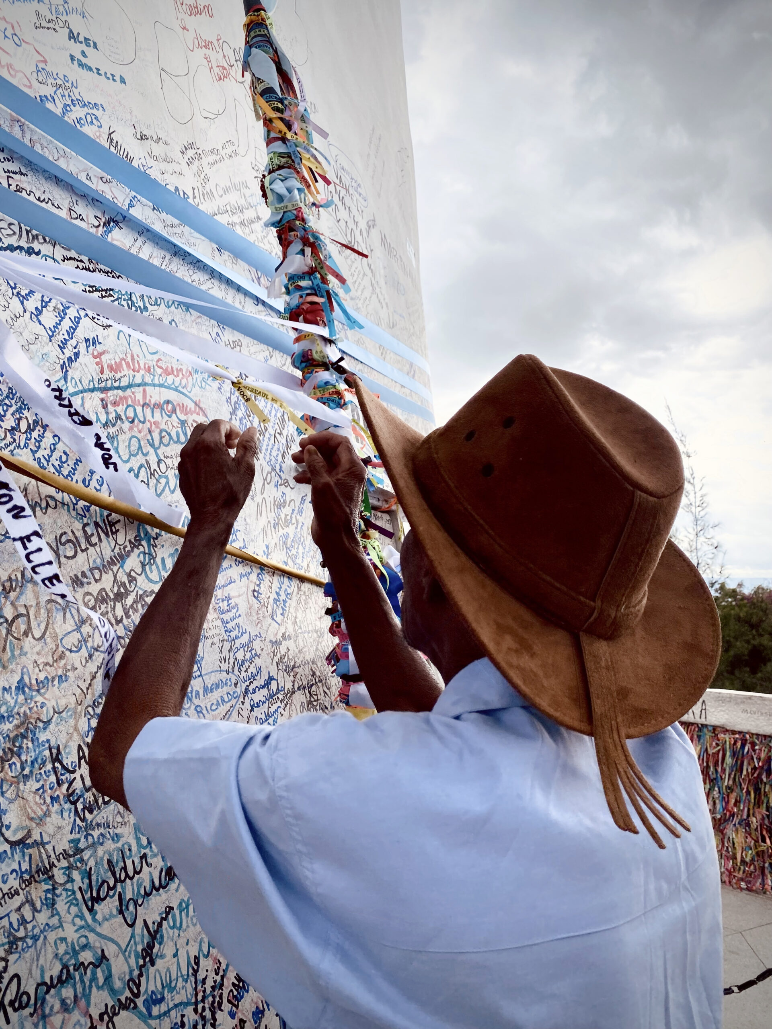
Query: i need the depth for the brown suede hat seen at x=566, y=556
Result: 562 mm
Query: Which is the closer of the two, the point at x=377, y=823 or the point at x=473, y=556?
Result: the point at x=377, y=823
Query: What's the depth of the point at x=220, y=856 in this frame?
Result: 503 mm
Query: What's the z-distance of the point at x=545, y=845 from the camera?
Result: 507 mm
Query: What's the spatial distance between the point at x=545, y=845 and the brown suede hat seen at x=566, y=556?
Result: 207 mm
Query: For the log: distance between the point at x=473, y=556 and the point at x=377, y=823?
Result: 217 mm
